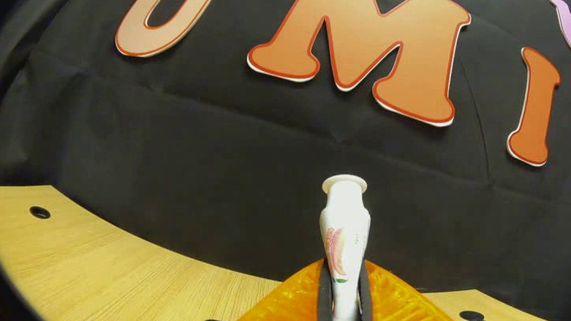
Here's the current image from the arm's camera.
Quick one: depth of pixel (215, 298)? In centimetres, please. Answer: 35.7 cm
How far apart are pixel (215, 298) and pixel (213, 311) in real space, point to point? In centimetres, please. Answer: 4.2 cm
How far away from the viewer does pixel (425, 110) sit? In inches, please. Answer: 15.4 in
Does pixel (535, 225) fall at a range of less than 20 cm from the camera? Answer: nope
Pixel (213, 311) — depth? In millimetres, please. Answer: 315 mm
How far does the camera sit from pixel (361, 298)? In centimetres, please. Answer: 8.9 cm
